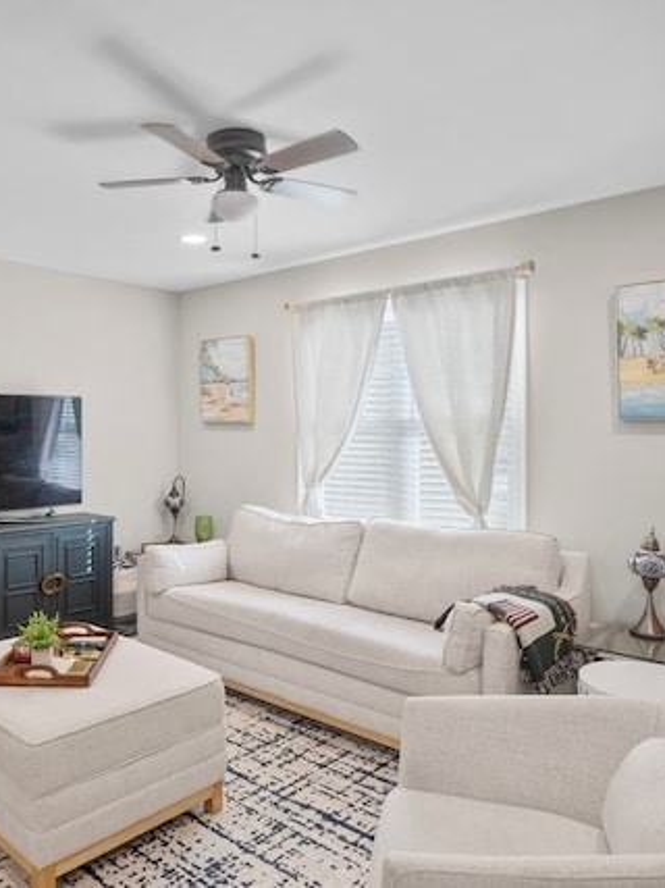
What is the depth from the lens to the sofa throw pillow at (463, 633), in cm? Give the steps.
Edges: (463, 601), (463, 674)
Physical size across the view ≈ 29.2 cm
Size in pixels = 674 − 601 = 73 px
Focal length ≈ 690 px
Distance = focal length × physical size / size in pixels = 690 × 29.2 / 73 = 276.0 cm
